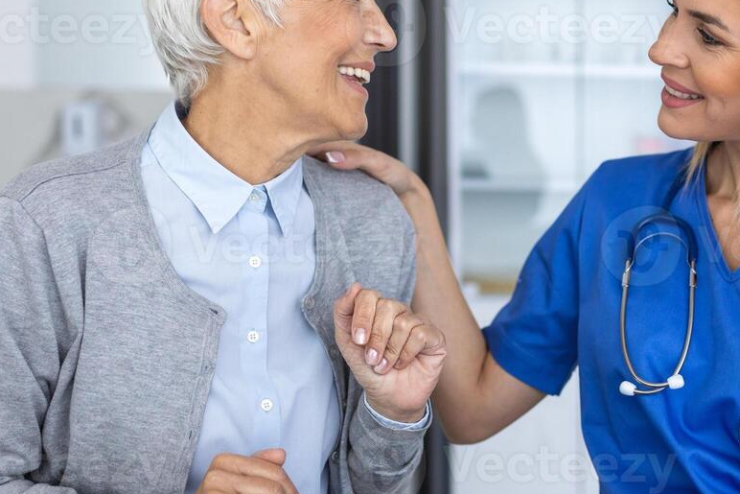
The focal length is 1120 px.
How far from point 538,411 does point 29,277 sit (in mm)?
2084

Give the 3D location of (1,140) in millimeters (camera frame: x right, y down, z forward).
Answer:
(-931, -269, 2927)

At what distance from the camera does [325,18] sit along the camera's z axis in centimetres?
127

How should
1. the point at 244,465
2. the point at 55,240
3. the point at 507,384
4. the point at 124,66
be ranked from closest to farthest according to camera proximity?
the point at 244,465, the point at 55,240, the point at 507,384, the point at 124,66

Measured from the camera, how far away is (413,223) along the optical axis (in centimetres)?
142

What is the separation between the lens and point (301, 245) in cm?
132

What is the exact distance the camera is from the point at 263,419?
4.10ft

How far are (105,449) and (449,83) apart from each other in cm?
233

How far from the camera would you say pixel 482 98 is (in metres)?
3.41

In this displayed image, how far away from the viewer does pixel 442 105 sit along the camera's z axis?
3.37 metres

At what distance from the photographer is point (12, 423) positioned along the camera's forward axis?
1176 millimetres

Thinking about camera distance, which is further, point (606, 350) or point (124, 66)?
point (124, 66)

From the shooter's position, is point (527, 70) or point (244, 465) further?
point (527, 70)

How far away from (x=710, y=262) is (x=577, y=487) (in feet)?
6.62

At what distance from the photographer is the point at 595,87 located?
3.40 meters

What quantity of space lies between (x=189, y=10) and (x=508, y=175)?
224cm

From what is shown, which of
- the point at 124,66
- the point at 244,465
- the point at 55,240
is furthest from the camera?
the point at 124,66

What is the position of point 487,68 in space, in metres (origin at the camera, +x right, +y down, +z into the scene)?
(0.36, -0.54, 3.38)

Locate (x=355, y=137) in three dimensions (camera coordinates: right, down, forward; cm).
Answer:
(-2, -12, 127)

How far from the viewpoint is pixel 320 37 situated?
1.27 m

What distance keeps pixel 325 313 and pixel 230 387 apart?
141 millimetres

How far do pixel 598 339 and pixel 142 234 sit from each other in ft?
1.71

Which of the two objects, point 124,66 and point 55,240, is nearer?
point 55,240
